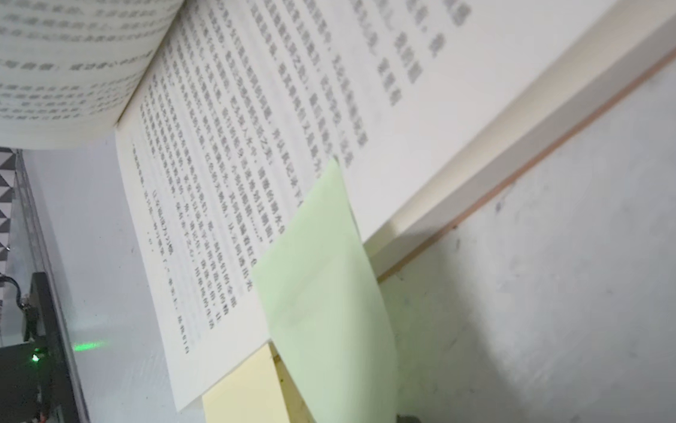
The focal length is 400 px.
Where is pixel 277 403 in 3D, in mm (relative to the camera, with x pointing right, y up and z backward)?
(-18, -52, -118)

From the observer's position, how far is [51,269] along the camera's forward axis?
1.218 ft

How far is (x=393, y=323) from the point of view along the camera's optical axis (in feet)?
0.327

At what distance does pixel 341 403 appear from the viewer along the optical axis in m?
0.091

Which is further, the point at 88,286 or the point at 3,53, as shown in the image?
the point at 88,286

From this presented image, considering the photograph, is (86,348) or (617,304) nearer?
(617,304)

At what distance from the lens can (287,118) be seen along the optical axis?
0.346ft

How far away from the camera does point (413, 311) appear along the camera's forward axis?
0.314ft

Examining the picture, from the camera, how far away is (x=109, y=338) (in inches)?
10.05

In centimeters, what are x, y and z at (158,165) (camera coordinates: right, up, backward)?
(-7.6, 1.8, -16.7)

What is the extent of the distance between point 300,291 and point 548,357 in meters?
0.054

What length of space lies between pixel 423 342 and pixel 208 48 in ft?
0.356

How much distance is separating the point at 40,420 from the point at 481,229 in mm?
455

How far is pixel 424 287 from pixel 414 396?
0.026m

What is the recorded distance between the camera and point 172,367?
170 mm

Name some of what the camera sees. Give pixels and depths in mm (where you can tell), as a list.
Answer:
- pale green sticky note (327,299)
- open page (289,51): 103 mm

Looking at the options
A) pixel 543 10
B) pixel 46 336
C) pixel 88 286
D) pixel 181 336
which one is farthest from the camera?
pixel 46 336

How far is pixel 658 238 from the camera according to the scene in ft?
0.212
